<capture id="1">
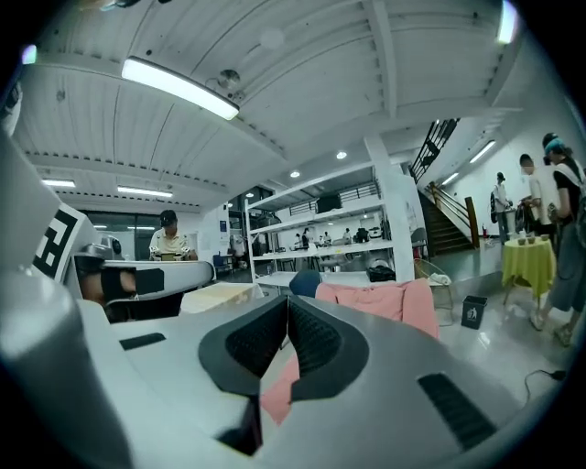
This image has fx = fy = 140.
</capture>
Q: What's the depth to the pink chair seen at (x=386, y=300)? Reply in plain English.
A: Roughly 0.59 m from the viewpoint.
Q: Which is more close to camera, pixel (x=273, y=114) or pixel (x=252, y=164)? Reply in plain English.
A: That would be pixel (x=273, y=114).
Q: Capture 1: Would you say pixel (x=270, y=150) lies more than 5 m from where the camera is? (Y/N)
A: N
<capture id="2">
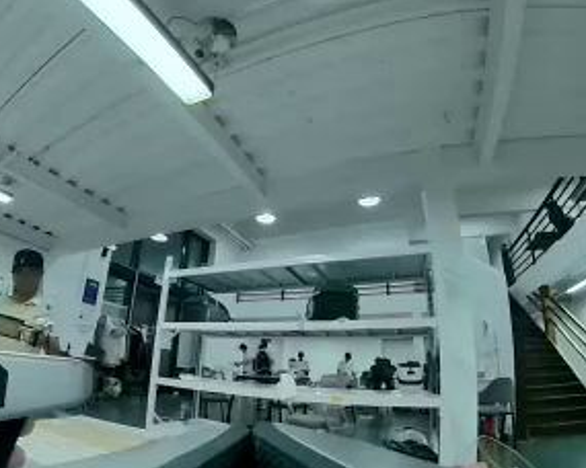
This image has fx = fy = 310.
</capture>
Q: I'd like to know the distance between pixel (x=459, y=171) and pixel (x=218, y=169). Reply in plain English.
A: They're about 2.01 m apart.
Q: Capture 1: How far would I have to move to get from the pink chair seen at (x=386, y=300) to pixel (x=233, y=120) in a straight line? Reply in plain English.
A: Looks like 2.27 m.
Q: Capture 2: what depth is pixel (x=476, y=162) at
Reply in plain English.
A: That's 2.29 m.
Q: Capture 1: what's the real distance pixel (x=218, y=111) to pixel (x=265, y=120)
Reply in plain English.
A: About 0.77 m.
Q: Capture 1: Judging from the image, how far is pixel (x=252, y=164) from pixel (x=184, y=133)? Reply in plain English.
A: Around 1.41 m, point to point.
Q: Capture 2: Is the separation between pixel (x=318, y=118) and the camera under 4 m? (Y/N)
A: Y
